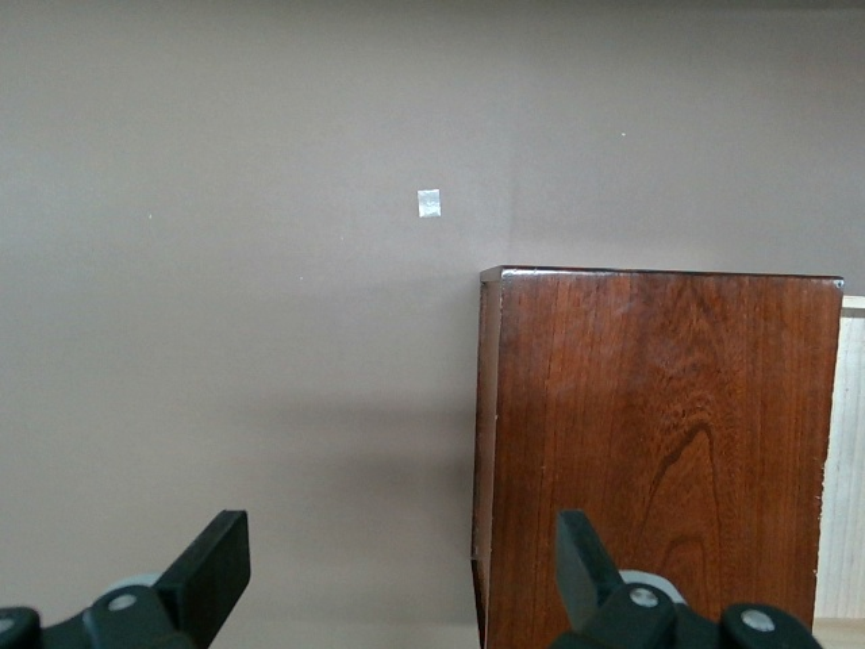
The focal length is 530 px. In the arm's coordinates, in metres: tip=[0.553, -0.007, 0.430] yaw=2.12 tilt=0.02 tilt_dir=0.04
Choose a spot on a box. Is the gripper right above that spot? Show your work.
Box: at (662, 446)
Going straight down, the gripper lands at: (432, 344)
Error right in the image ≈ 0.178 m
Error up in the image ≈ -0.054 m
Image right, in the arm's axes = (cos(yaw), sin(yaw)) = (cos(2.12), sin(2.12)) = (-0.522, 0.853)
Image up, in the arm's axes = (-sin(yaw), cos(yaw)) = (-0.853, -0.522)
Move = error right × image right + error up × image up = 0.178 × (-0.522, 0.853) + (-0.054) × (-0.853, -0.522) = (-0.047, 0.180) m
New position = tip + move = (0.553, -0.007) + (-0.047, 0.180) = (0.506, 0.173) m
Distance to move = √((-0.047)² + 0.180²) = 0.186 m
Lined up (within 0.02 m)? 0.186 ≥ 0.02, so no
